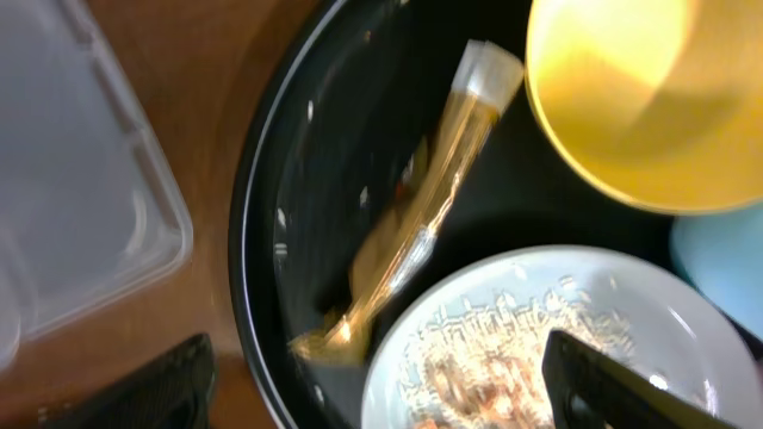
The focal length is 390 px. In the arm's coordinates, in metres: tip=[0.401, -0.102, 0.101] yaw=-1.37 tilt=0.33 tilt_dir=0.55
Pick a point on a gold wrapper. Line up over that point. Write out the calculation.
Gold wrapper: pixel (416, 227)
Spot straight below the gripper: (400, 269)
Offset right in the image ≈ 0.006 m
Offset up in the image ≈ 0.019 m
Image right, in the arm's axes = (cos(yaw), sin(yaw)) = (cos(-1.37), sin(-1.37)) = (0.199, -0.980)
Image up, in the arm's axes = (-sin(yaw), cos(yaw)) = (0.980, 0.199)
Move = offset right × image right + offset up × image up = 0.006 × (0.199, -0.980) + 0.019 × (0.980, 0.199) = (0.020, -0.002) m
Target = tip + move = (0.401, -0.102) + (0.020, -0.002) = (0.421, -0.104) m
Distance to move = √(0.020² + (-0.002)²) = 0.02010 m
Lined up already (within 0.02 m)? 0.02010 ≥ 0.02, so no
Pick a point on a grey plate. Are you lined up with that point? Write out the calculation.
Grey plate: pixel (523, 322)
Spot straight below the gripper: (400, 269)
Offset right in the image ≈ 0.060 m
Offset up in the image ≈ -0.034 m
Image right, in the arm's axes = (cos(yaw), sin(yaw)) = (cos(-1.37), sin(-1.37)) = (0.199, -0.980)
Image up, in the arm's axes = (-sin(yaw), cos(yaw)) = (0.980, 0.199)
Move = offset right × image right + offset up × image up = 0.060 × (0.199, -0.980) + (-0.034) × (0.980, 0.199) = (-0.021, -0.066) m
Target = tip + move = (0.401, -0.102) + (-0.021, -0.066) = (0.380, -0.168) m
Distance to move = √((-0.021)² + (-0.066)²) = 0.069 m
Lined up (within 0.02 m)? 0.069 ≥ 0.02, so no
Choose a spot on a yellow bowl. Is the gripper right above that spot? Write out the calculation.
Yellow bowl: pixel (645, 97)
Spot straight below the gripper: (400, 269)
Offset right in the image ≈ 0.106 m
Offset up in the image ≈ 0.076 m
Image right, in the arm's axes = (cos(yaw), sin(yaw)) = (cos(-1.37), sin(-1.37)) = (0.199, -0.980)
Image up, in the arm's axes = (-sin(yaw), cos(yaw)) = (0.980, 0.199)
Move = offset right × image right + offset up × image up = 0.106 × (0.199, -0.980) + 0.076 × (0.980, 0.199) = (0.096, -0.089) m
Target = tip + move = (0.401, -0.102) + (0.096, -0.089) = (0.497, -0.191) m
Distance to move = √(0.096² + (-0.089)²) = 0.131 m
Lined up (within 0.02 m)? 0.131 ≥ 0.02, so no
